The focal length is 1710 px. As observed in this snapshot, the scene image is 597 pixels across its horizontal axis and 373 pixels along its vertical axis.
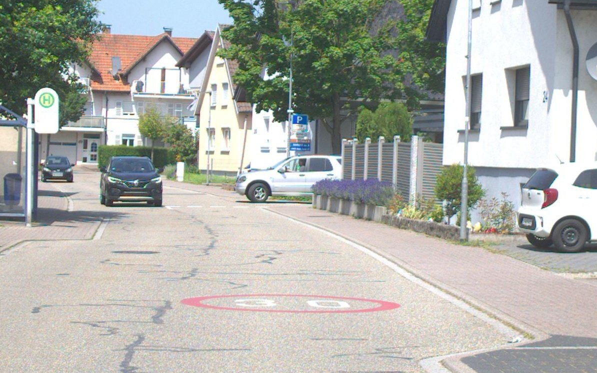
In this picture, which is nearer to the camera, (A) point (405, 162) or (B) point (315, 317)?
(B) point (315, 317)

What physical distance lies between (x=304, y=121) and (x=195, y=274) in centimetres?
4352

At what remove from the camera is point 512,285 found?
21.7 metres

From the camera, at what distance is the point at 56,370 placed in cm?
1249

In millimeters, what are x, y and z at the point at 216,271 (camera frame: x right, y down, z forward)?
(-1127, 1170, 23671)

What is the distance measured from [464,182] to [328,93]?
33.2 metres

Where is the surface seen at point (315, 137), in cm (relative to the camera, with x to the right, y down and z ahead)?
(65, -188, 6657)

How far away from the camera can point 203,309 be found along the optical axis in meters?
17.8

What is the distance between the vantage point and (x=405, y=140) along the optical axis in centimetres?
4564

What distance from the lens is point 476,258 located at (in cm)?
2702

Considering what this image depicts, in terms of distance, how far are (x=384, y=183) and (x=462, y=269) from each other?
1800 centimetres

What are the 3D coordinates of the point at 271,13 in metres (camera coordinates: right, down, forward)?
(-1.10, -7.00, 69.83)

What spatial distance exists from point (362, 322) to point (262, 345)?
7.78ft

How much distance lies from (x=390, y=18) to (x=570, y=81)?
36408mm

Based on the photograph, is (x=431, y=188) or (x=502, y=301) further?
(x=431, y=188)

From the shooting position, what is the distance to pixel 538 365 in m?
13.0

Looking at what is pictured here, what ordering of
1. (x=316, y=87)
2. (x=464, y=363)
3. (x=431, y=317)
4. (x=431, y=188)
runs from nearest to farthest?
1. (x=464, y=363)
2. (x=431, y=317)
3. (x=431, y=188)
4. (x=316, y=87)

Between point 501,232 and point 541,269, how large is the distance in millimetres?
7109

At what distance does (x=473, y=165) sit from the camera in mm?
35652

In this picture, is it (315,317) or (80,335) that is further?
(315,317)

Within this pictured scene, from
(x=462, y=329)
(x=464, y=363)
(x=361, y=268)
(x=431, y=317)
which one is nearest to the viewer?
(x=464, y=363)

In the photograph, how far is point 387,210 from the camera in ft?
139

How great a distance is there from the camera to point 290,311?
1771 centimetres
